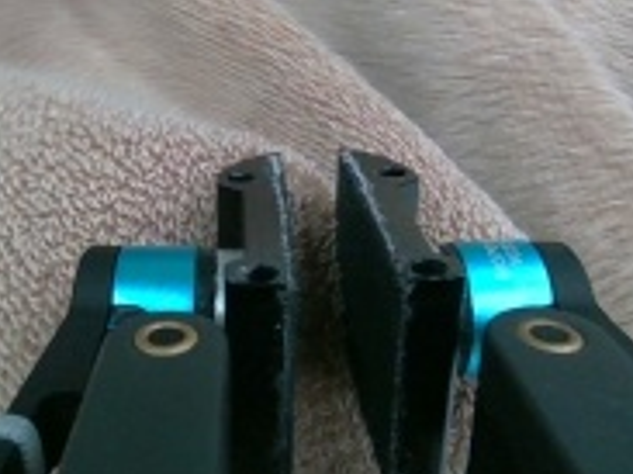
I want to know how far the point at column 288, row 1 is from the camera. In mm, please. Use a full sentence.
The estimated depth of the point at column 288, row 1 from the camera is 178 mm.
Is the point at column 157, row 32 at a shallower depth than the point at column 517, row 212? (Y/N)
N
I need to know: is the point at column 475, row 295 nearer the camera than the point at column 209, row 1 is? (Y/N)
Y
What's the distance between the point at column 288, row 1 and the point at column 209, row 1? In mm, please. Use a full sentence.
The point at column 209, row 1 lies at a distance from the point at column 288, row 1 of about 22 mm.
